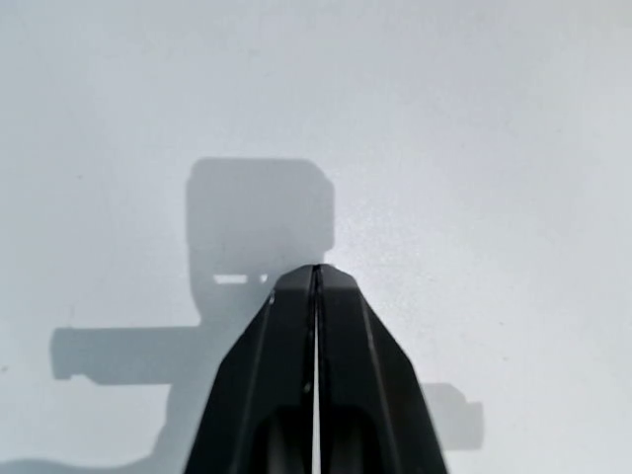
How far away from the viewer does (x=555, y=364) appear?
0.108 metres

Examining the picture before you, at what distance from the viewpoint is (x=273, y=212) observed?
0.097m

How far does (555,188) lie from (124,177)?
0.142m

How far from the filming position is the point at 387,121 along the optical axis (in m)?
0.098

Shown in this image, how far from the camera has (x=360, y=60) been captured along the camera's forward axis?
96mm

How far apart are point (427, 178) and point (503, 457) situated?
0.103 m

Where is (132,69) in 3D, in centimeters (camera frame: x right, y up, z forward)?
(-5.6, 5.6, 9.1)

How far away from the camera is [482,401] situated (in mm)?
107

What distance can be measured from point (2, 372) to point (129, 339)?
42 millimetres

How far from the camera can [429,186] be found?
0.331 feet

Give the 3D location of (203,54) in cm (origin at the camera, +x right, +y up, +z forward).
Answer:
(-3.4, 6.1, 9.2)

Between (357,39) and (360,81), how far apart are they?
0.013 m

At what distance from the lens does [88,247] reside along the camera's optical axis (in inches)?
3.67

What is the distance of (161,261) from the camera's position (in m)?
0.095

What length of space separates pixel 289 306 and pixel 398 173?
5.8 cm

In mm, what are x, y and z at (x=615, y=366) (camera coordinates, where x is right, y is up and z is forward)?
(112, -42, 110)

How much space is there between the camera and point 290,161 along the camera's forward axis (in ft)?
0.317

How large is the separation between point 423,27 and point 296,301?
9.6cm
